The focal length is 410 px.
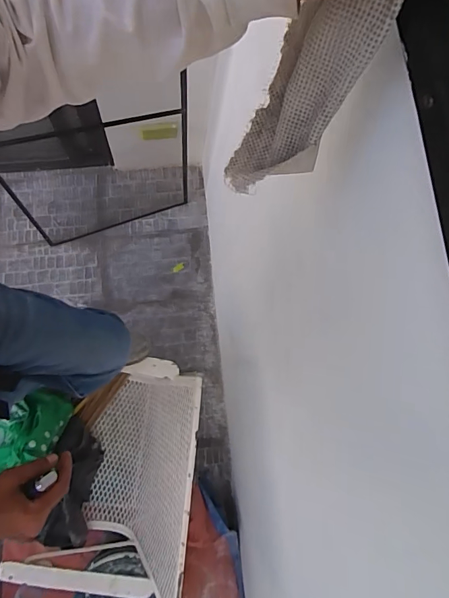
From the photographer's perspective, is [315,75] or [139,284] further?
[139,284]

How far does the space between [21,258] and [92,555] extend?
3.617ft

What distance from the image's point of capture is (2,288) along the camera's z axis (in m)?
0.582

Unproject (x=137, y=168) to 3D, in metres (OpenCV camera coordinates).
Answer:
(-0.380, -0.572, 1.692)

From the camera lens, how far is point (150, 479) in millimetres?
1197

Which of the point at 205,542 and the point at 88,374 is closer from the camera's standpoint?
the point at 88,374

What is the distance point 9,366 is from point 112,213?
117.3 cm

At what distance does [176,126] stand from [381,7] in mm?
1250

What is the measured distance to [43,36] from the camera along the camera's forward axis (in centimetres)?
26.3

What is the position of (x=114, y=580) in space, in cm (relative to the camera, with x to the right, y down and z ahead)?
(-28.4, 70.3, 103.4)

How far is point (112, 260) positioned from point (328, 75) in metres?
1.436

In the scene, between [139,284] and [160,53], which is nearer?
[160,53]

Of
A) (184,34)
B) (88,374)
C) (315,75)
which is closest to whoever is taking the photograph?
(184,34)

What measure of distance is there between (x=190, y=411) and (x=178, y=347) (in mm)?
694

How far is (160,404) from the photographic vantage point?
119.7 cm

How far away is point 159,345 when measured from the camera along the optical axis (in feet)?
5.384

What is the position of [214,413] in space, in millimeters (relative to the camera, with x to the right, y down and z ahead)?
(-52, 445, 1628)

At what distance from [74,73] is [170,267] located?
4.566 ft

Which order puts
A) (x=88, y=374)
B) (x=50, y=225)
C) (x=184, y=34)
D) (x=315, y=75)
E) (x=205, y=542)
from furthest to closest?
(x=50, y=225) > (x=205, y=542) > (x=88, y=374) > (x=315, y=75) > (x=184, y=34)

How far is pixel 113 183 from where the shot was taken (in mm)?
1698

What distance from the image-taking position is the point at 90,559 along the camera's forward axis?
124.2cm

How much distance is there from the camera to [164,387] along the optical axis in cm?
117.5

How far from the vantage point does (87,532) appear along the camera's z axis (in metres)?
1.236
